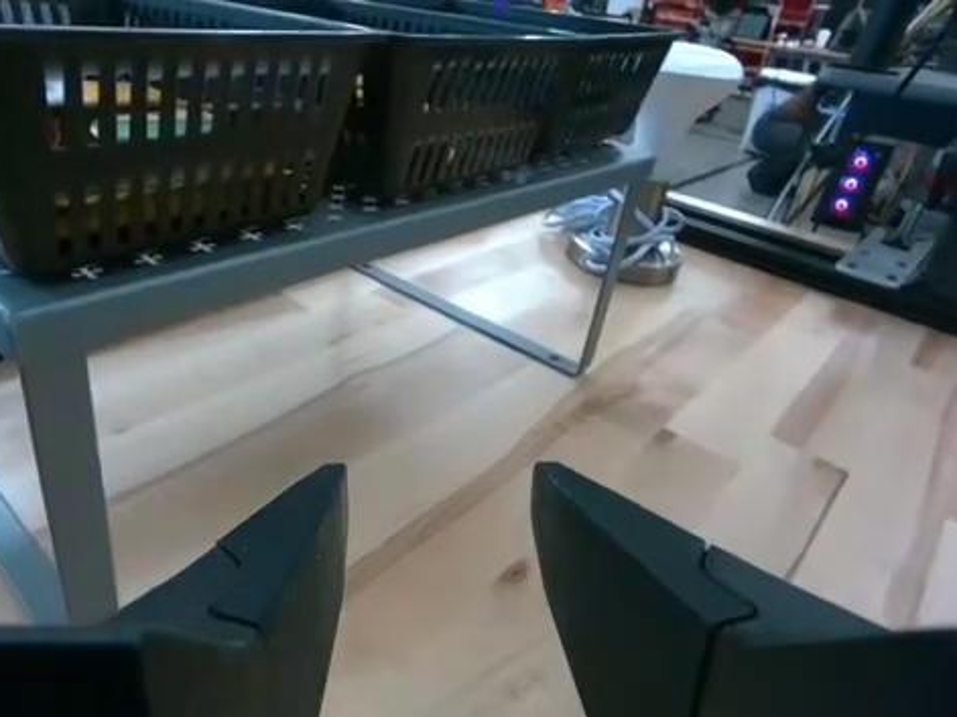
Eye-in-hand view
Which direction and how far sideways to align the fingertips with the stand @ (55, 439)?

left by 3.5 in

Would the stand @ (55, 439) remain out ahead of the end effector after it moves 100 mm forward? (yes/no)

no

